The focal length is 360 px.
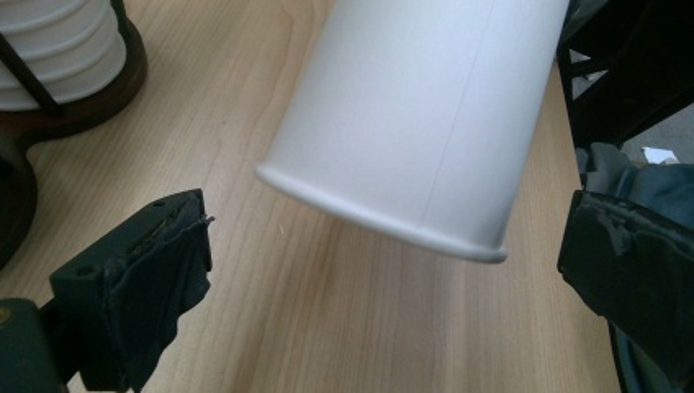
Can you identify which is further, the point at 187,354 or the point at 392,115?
the point at 187,354

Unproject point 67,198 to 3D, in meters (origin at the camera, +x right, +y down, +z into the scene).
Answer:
(-0.136, 0.001, 0.172)

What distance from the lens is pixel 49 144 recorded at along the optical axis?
182 millimetres

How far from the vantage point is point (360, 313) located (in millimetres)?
182

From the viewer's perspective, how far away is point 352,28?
0.082 m

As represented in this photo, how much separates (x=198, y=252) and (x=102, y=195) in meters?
0.133

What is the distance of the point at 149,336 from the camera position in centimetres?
6.5

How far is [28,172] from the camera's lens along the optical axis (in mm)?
167

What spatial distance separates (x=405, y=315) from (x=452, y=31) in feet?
0.485

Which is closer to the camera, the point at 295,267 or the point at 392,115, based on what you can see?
the point at 392,115

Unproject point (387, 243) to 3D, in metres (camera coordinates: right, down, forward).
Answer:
(0.023, 0.027, 0.204)

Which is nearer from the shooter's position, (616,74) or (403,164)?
(403,164)

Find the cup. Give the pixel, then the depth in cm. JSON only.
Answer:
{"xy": [418, 123], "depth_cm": 8.0}

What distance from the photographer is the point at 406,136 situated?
0.080 metres

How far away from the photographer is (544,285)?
21.8 cm

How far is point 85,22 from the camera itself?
6.46 inches

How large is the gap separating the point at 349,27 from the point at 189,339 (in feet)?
0.479

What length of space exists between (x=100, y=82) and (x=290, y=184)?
0.529 ft
